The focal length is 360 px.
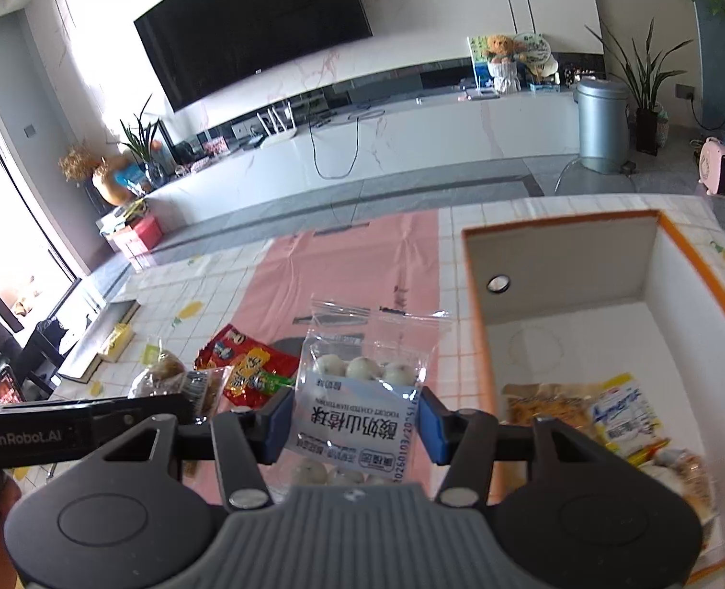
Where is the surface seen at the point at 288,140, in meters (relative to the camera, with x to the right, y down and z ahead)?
(-0.367, -0.781, 1.674)

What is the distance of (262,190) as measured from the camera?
6.173 feet

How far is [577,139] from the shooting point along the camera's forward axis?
4.684 ft

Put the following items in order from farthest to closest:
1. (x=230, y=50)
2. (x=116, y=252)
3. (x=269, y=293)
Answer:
(x=116, y=252) > (x=230, y=50) > (x=269, y=293)

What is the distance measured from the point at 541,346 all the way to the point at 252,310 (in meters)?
0.389

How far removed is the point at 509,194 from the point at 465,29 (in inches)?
36.00

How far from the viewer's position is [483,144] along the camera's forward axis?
5.129 feet

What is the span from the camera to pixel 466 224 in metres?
0.518

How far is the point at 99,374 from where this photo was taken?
0.512 meters

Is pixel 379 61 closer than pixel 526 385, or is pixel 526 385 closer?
pixel 526 385

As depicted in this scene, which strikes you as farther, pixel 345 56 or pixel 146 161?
pixel 146 161

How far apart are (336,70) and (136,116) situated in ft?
4.497

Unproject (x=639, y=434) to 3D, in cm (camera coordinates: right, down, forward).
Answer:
(22.8, 11.1, 21.2)

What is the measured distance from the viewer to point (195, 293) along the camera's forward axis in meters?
0.601

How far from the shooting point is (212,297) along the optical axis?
1.874 ft

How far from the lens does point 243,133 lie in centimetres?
193.2

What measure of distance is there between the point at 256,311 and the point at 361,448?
0.415m

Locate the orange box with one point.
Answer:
(476,294)
